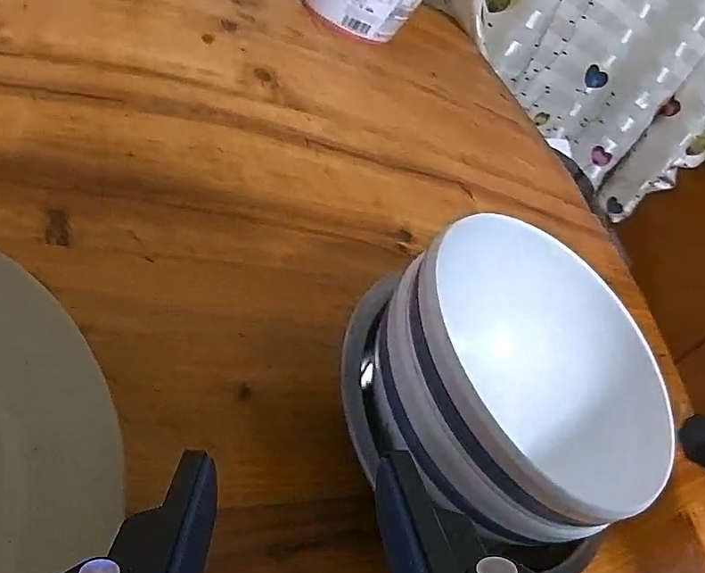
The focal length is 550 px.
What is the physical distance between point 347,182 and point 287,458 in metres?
0.164

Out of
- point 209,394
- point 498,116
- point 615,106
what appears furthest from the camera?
point 615,106

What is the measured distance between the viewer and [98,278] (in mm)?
183

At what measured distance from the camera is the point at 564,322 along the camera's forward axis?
7.50 inches

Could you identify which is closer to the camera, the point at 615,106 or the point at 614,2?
the point at 614,2

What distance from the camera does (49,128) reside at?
0.214 meters

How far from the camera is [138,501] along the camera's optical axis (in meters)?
0.145

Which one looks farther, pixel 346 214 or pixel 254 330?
pixel 346 214

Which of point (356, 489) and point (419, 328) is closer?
point (419, 328)

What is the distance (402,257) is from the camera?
278 mm

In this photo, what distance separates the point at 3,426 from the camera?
11.3cm

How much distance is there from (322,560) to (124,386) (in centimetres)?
8.6

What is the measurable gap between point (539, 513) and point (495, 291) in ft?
0.240

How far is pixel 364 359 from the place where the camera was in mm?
163

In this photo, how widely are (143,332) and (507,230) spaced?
0.132 metres

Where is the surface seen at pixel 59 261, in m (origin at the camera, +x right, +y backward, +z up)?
(-0.106, -0.179, 0.011)

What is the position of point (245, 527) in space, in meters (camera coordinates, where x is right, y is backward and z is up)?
(-0.032, -0.157, -0.075)

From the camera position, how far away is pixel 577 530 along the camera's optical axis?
0.136 metres

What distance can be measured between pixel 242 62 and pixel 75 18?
4.39 inches

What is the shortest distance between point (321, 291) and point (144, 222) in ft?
0.262

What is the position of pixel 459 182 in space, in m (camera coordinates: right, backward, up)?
(0.073, -0.362, 0.070)

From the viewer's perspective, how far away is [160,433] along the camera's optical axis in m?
0.162

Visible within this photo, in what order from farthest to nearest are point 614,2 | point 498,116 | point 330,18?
point 614,2, point 498,116, point 330,18
